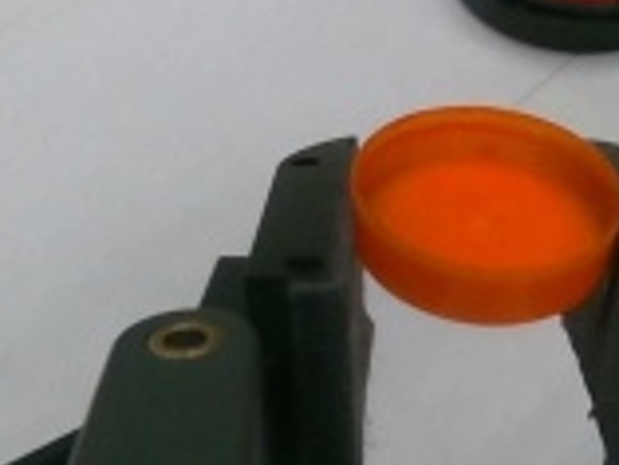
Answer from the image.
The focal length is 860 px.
[request] what depth is the spot at (218, 411) at
A: 6.7 cm
B: 11.8 cm
C: 3.8 cm
D: 20.7 cm
[reply] A
[request] Say the depth of the spot at (191, 427).
A: 3.1 cm
B: 1.4 cm
C: 6.6 cm
[reply] C
[request] I need to know which of the spot at (147, 297) and the spot at (337, 439) is farther from the camera.
A: the spot at (147, 297)
B: the spot at (337, 439)
[reply] A
